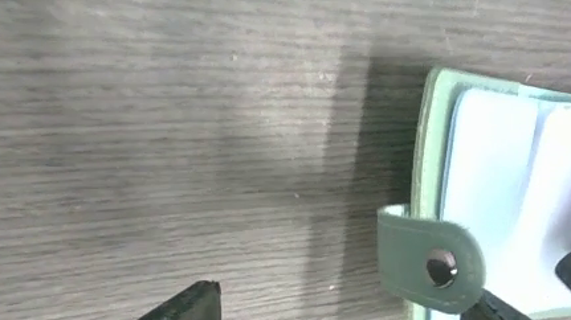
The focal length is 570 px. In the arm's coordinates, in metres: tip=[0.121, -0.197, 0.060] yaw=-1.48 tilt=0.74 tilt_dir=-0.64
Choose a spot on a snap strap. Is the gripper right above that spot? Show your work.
Snap strap: at (433, 263)
Spot straight below the gripper: (263, 245)
Offset right in the image ≈ 0.024 m
Offset up in the image ≈ 0.009 m, after correcting for the viewing angle (in raw pixels, the point is below the landing spot)
Image right, in the arm's axes = (cos(yaw), sin(yaw)) = (cos(-1.48), sin(-1.48)) = (0.091, -0.996)
Image up, in the arm's axes = (-sin(yaw), cos(yaw)) = (0.996, 0.091)
Move = offset right * image right + offset up * image up = 0.024 * (0.091, -0.996) + 0.009 * (0.996, 0.091) = (0.011, -0.023) m
Target = tip + move = (0.121, -0.197) + (0.011, -0.023) = (0.132, -0.220) m
Distance to move = sqrt(0.011^2 + (-0.023)^2) = 0.025 m
Lined up (within 0.02 m)? 0.025 >= 0.02, so no
